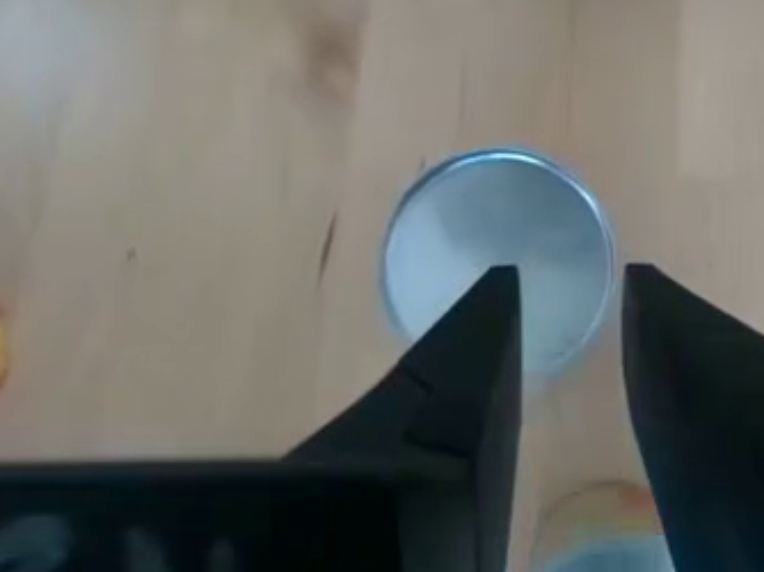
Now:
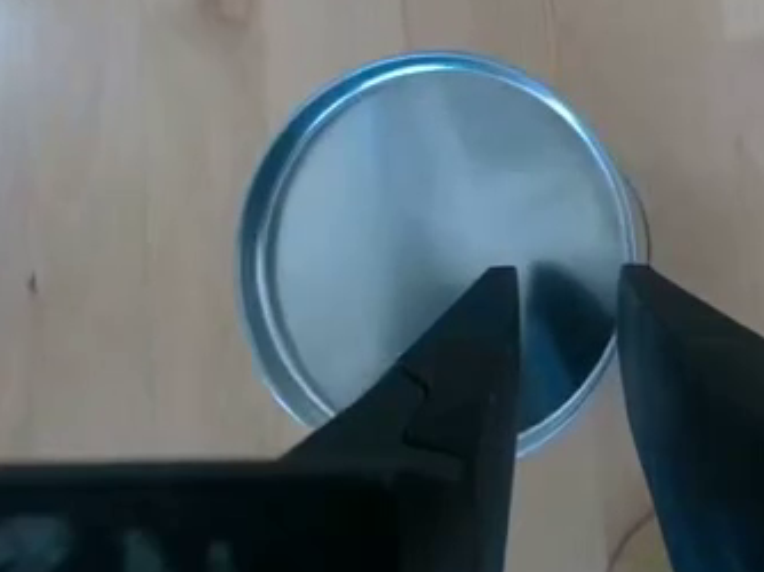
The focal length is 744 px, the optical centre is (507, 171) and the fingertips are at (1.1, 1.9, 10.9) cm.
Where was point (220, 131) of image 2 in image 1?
[307, 173]
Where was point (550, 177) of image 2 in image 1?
[575, 234]
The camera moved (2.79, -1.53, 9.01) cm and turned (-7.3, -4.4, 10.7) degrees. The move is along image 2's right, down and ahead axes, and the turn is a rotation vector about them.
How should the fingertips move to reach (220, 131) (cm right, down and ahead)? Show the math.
Match in image 1: (307, 173)
Lens distortion: small
Without the rotation = (307, 173) rotated by (7.3, 4.4, -10.7) degrees = (361, 111)
Disparity in x = 361 - 220 = 141 px
Pixels from centre = 361 - 507 = -146 px
Depth = (focal length · move right - pixels from centre · move ahead) / disparity = (744 · 2.79 - (-146) · 9.01) / 141 = (2075.76 - (-1315.46)) / 141 = 3391.22 / 141 = 24.1 cm
Right of the camera = (x - centre x) · depth / focal length = (220 - 507) · 24.1 / 744 = -9.3 cm
Down from the camera = (y - centre y) · depth / focal length = (131 - 171) · 24.1 / 744 = -1.3 cm
From the fingertips = (right, down, depth) - fingertips = (-9.3, -1.3, 24.1) - (1.1, 1.9, 10.9) = (-10.4, -3.2, 13.2) cm
Between the fingers? no
